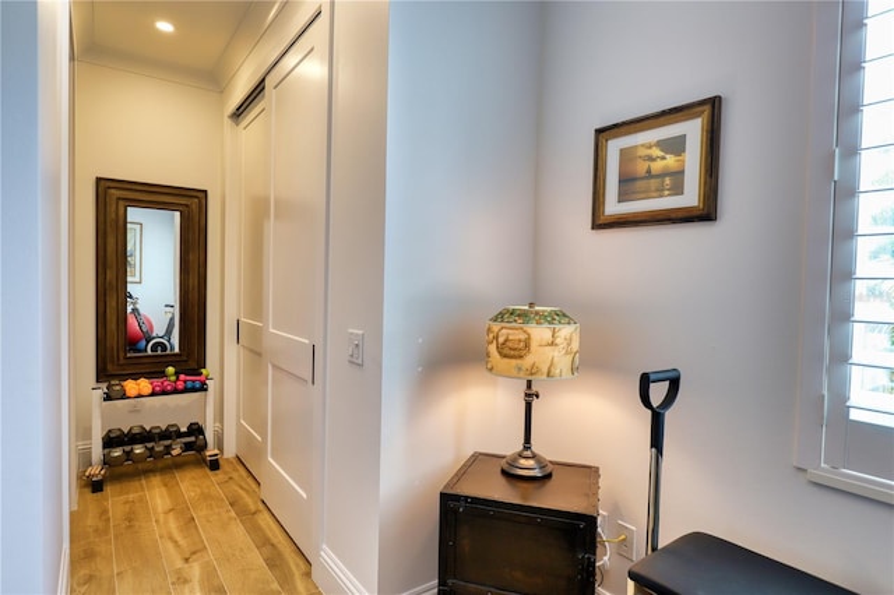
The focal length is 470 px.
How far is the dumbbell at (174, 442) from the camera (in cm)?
316.2
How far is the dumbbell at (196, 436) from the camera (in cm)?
321.6
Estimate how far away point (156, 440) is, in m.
3.10
